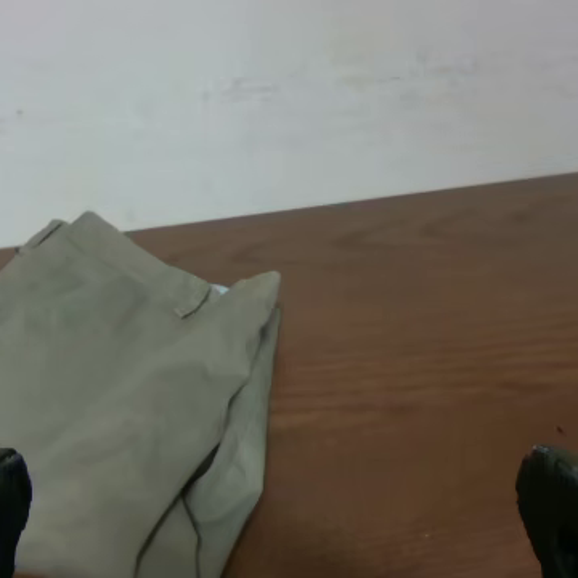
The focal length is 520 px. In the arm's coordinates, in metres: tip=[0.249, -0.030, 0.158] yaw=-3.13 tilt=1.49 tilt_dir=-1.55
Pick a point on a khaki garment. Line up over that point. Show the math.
Khaki garment: pixel (111, 402)
Going straight down, the gripper lands: below the image
Error right in the image ≈ -0.099 m
Error up in the image ≈ 0.158 m
Image right, in the arm's axes = (cos(yaw), sin(yaw)) = (cos(-3.13), sin(-3.13)) = (-1.000, -0.012)
Image up, in the arm's axes = (-sin(yaw), cos(yaw)) = (0.012, -1.000)
Move = error right * image right + error up * image up = -0.099 * (-1.000, -0.012) + 0.158 * (0.012, -1.000) = (0.101, -0.157) m
Goal = tip + move = (0.249, -0.030) + (0.101, -0.157) = (0.350, -0.187) m
Length of the move = sqrt(0.101^2 + (-0.157)^2) = 0.187 m
Lined up to begin with (within 0.02 m)? 0.187 >= 0.02, so no
